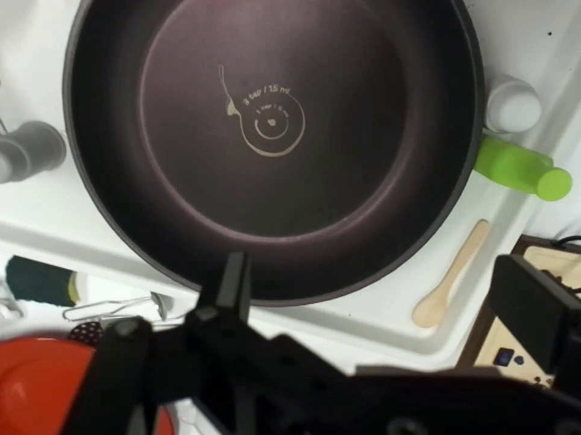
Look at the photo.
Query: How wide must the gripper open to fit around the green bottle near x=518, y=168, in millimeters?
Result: That'd be about 28 mm.
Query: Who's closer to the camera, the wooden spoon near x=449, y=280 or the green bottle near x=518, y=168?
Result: Looks like the green bottle.
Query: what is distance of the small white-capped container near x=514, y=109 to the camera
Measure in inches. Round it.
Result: The camera is 12 in from the small white-capped container near x=514, y=109.
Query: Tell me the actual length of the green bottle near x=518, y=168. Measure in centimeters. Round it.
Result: Roughly 7 cm at its longest.
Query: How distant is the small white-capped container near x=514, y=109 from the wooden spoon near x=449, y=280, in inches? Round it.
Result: It comes to 7 in.
